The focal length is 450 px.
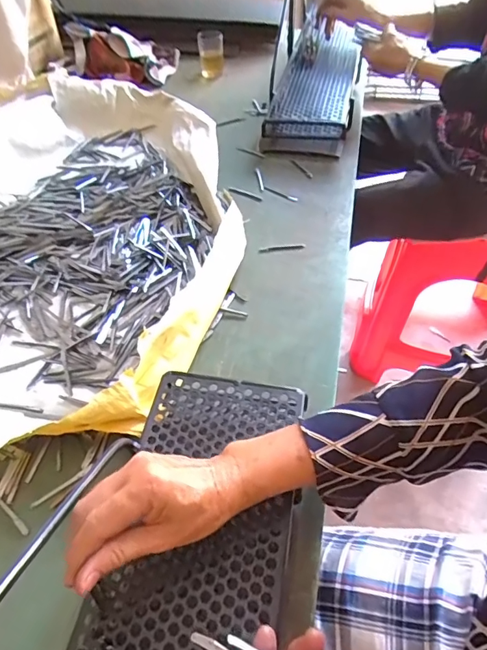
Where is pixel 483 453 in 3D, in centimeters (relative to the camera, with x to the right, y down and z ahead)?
(18.6, 10.0, 35.1)

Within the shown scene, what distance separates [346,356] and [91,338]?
86.7 centimetres

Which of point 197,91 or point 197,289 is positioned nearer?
point 197,289

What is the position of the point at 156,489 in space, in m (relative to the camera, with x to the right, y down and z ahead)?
(-0.055, 0.104, 0.286)

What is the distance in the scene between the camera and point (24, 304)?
62.9 cm

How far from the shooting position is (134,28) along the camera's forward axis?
1.155m

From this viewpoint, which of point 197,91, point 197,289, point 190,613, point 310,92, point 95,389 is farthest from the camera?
point 197,91

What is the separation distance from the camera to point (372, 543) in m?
0.460

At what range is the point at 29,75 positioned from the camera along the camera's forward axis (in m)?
1.065

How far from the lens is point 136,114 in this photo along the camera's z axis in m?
0.926

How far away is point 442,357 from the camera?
1082mm

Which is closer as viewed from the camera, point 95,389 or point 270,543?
point 270,543

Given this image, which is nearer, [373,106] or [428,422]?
[428,422]

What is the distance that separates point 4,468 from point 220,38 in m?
1.060

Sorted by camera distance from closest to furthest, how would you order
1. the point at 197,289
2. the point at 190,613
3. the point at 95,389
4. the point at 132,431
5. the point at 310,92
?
the point at 190,613 → the point at 132,431 → the point at 95,389 → the point at 197,289 → the point at 310,92

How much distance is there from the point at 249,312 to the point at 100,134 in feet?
1.939

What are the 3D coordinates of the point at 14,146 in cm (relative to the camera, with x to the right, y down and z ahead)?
(-40.5, -31.5, 79.9)

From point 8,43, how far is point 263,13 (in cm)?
87.1

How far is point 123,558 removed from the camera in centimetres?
28.8

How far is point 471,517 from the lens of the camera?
986 millimetres

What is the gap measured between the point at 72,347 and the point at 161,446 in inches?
8.72

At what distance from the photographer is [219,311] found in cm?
60.3

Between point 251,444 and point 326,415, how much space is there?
0.065m
